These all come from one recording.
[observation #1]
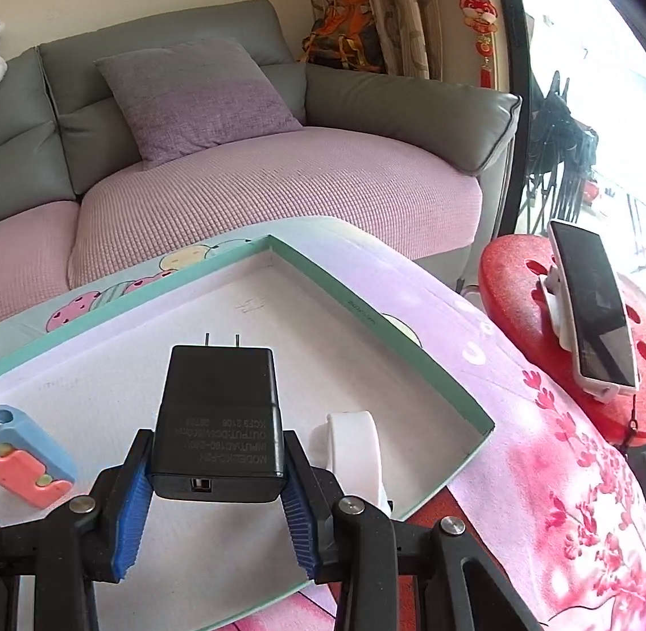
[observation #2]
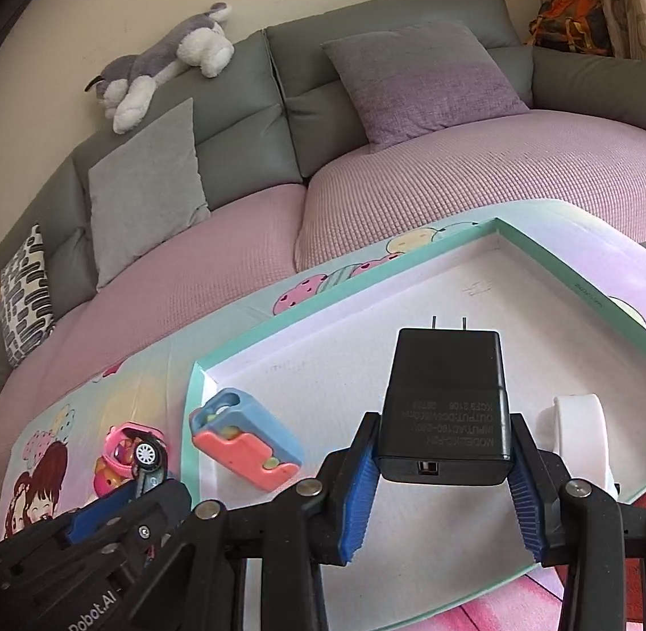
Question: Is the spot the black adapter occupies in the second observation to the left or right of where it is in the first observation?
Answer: Right

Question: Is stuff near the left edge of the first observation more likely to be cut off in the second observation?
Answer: No

